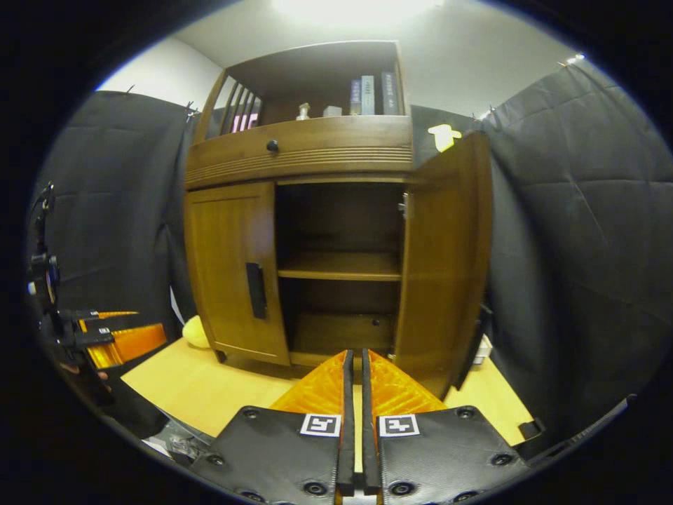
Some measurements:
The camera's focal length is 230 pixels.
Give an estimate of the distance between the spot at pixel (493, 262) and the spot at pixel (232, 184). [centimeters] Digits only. 111.3
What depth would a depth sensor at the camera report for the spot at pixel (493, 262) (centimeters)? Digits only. 90.1
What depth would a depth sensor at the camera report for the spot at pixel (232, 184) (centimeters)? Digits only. 44.9
